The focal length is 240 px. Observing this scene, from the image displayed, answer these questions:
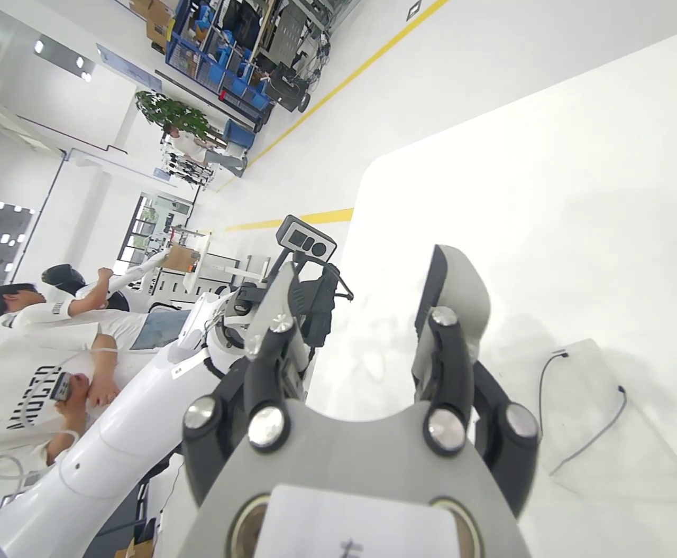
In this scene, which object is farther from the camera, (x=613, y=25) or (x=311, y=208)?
(x=311, y=208)

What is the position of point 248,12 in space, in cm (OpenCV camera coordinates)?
(-156.6, -350.6, 332.7)

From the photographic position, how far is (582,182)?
246 millimetres

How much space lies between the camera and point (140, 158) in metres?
5.200

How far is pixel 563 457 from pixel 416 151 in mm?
452

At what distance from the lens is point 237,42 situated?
146.34 inches

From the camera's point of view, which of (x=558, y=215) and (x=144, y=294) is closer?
(x=558, y=215)

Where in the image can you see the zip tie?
(598, 434)

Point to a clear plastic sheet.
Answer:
[591,364]

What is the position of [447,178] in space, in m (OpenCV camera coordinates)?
(0.140, -0.130, 0.372)

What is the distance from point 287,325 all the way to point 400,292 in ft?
0.991

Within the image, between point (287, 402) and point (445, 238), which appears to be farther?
point (445, 238)

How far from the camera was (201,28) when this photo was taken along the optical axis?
3.659 m

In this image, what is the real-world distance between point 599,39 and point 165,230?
673.9 cm

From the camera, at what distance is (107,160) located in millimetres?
4930

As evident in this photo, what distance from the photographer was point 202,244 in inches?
96.38

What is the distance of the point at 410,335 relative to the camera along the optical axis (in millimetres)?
339

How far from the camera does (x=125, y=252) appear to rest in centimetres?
477.8

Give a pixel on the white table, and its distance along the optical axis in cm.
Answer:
[530,185], 28.1 cm

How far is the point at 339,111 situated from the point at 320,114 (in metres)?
0.483
